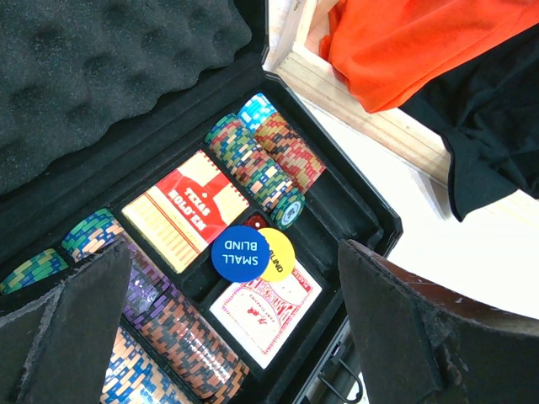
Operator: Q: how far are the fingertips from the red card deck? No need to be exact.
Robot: 0.15 metres
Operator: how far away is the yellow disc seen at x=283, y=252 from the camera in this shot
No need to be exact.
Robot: 0.32 metres
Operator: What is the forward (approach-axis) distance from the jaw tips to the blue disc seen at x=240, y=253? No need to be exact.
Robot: 0.08 metres
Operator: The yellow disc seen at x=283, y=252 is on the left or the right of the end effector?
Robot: right
